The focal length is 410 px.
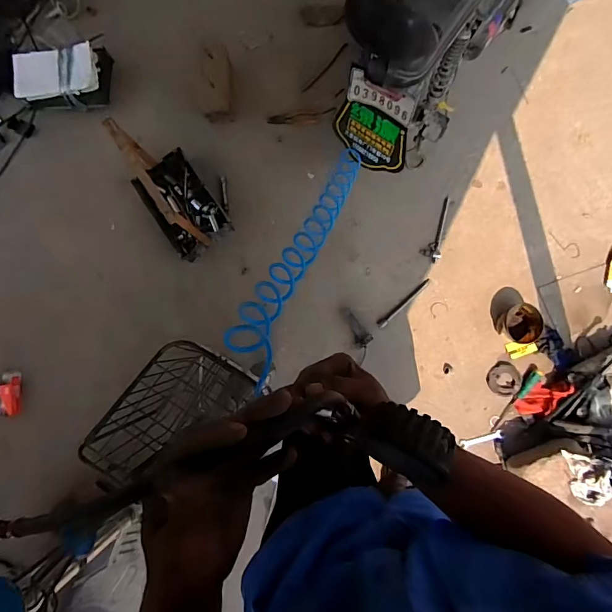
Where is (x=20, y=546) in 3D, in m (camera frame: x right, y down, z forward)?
(-1.027, 0.864, 1.482)

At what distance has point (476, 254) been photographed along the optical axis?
4.476 ft

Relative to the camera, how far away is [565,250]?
1.321 meters

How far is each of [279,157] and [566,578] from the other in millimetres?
1417

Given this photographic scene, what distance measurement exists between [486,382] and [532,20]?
1.207m

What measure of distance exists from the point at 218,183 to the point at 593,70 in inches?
51.07

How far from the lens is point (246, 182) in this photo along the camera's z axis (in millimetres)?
1473

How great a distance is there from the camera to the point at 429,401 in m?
1.344

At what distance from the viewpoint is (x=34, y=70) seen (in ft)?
4.775

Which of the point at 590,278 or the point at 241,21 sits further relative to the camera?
the point at 241,21

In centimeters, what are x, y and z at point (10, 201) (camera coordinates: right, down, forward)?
(-115.6, -40.7, 161.0)

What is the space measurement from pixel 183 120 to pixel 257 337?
3.788 ft

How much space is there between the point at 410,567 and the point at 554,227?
132.0 centimetres

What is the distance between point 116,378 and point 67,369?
22.7 cm

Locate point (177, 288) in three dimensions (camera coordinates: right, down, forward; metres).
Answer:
(-0.474, -0.065, 1.523)

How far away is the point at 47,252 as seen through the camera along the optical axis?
5.395 ft

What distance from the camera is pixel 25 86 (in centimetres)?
147.3

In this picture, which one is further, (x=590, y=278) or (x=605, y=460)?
(x=590, y=278)

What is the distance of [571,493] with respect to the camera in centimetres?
110.1

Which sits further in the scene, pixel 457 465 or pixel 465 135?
pixel 465 135

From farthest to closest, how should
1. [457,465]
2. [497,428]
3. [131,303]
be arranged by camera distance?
1. [131,303]
2. [497,428]
3. [457,465]

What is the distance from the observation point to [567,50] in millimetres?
1346

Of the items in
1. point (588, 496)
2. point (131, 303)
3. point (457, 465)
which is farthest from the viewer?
point (131, 303)
